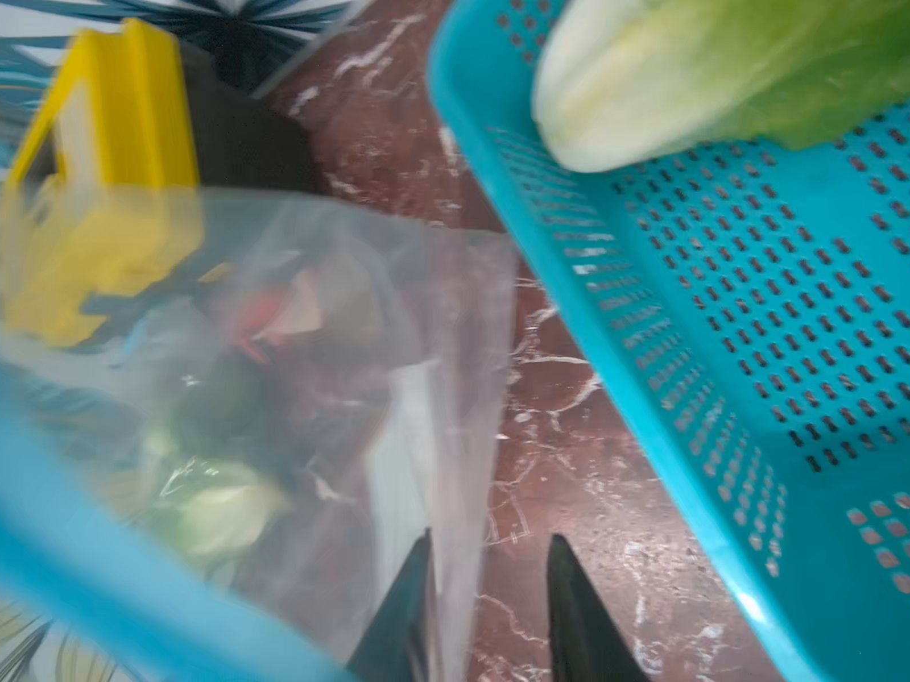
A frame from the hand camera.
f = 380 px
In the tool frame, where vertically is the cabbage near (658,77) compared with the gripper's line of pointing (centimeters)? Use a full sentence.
In the tool frame, the up-or-down offset from the tool line to the cabbage near (658,77) is 11.0 cm up.

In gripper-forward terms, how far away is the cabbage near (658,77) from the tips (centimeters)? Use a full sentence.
The axial distance from the jaws to the cabbage near (658,77) is 16.1 cm.

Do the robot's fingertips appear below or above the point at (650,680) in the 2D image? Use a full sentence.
In the 2D image, the robot's fingertips are above the point at (650,680).

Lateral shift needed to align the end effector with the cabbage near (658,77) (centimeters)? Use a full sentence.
The lateral move that lines the hand up with the cabbage near (658,77) is 8.3 cm to the right.

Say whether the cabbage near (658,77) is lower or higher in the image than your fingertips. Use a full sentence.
The cabbage near (658,77) is higher in the image.

